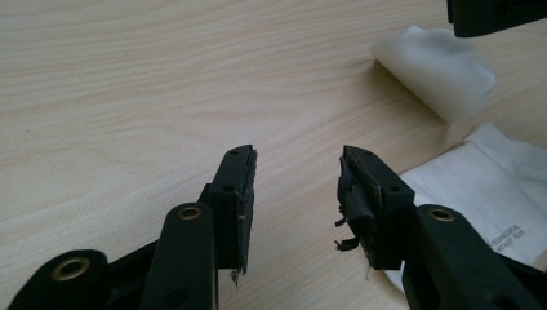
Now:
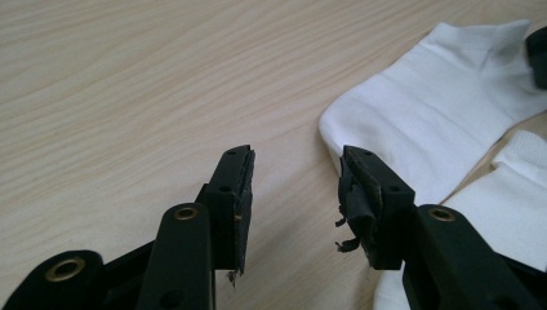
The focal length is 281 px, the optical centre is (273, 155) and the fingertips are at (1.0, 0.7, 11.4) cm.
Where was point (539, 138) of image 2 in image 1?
[495, 128]
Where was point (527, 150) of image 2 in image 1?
[488, 138]
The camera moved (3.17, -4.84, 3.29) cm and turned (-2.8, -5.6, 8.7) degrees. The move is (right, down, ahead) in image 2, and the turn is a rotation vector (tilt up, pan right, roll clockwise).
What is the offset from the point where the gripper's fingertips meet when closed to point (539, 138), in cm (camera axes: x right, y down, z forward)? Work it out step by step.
Match in image 1: (495, 128)
Lens distortion: small
Corrected for the turn = (495, 128) rotated by (2.8, 5.6, -8.7) degrees = (537, 72)
Shift in y = 72 - 138 = -66 px
Pixels from centre = 72 - 155 = -83 px
Depth = (focal length * move down - pixels from centre * move ahead) / shift = (281 * (-4.84) - (-83) * 3.29) / (-66) = (-1360.04 - (-273.07)) / (-66) = -1086.97 / (-66) = 16.5 cm
Right of the camera ≈ 15.8 cm
Down from the camera ≈ -1.0 cm
From the fingertips = (right, down, depth) - fingertips = (15.8, -1.0, 16.5) - (1.0, 0.7, 11.4) = (14.8, -1.7, 5.1) cm
Would the fingertips close on that exact spot? no
